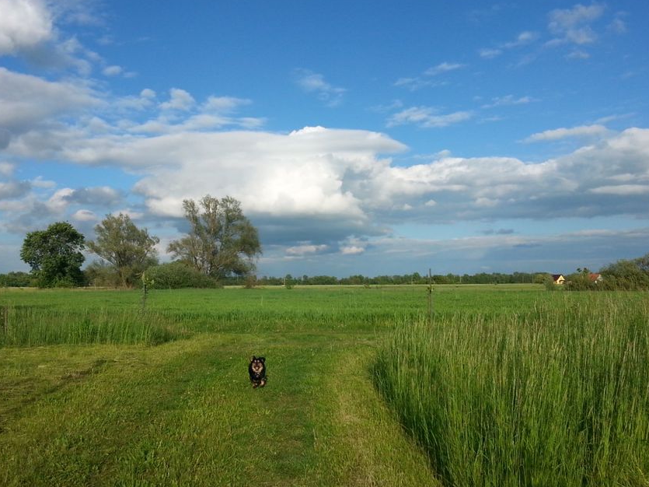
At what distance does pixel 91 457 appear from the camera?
16.6ft

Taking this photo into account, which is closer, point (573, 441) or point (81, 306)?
point (573, 441)

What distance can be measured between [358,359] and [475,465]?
752 centimetres

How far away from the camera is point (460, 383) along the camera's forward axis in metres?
5.37

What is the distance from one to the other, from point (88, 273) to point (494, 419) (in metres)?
74.5

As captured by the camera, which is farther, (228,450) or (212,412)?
(212,412)

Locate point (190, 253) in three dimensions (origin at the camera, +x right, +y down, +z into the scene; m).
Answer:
(-19.07, 1.41, 69.76)

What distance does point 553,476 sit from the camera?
14.3 feet

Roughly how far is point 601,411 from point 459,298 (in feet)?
93.0

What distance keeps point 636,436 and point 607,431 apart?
375 mm

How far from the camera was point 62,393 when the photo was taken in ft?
26.0

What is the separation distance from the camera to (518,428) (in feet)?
15.0

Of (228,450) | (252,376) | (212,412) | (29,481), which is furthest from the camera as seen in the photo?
(252,376)

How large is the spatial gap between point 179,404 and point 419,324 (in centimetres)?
457

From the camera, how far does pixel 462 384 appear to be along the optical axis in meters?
5.32

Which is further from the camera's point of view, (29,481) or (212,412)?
(212,412)

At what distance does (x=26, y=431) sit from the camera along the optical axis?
587cm

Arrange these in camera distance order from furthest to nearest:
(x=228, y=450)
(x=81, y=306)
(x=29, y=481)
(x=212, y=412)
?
(x=81, y=306) > (x=212, y=412) > (x=228, y=450) > (x=29, y=481)

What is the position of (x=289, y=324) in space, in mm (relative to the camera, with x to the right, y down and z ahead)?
(-1435, 3288, 20140)

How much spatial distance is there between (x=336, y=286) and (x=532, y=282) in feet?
96.2

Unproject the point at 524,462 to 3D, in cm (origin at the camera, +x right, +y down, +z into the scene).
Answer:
(177, 195, 443)

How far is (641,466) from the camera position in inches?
179

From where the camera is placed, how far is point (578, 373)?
5.19 meters
